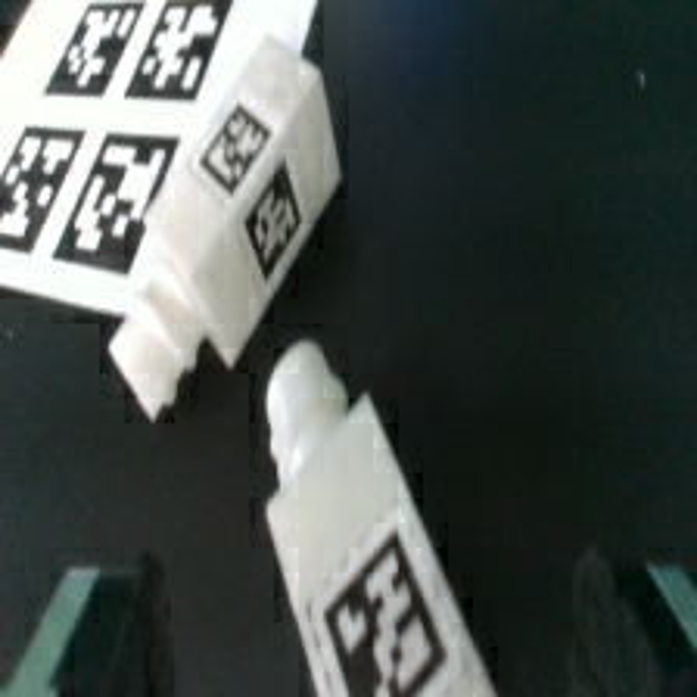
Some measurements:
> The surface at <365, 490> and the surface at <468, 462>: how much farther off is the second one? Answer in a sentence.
The surface at <468, 462> is farther by 1.2 inches.
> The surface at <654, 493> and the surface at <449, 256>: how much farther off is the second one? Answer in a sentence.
The surface at <449, 256> is farther by 1.7 inches.
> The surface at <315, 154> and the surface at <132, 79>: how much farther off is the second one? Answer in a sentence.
The surface at <132, 79> is farther by 3.1 inches.
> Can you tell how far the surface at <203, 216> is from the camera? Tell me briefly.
Maybe 6.5 inches.
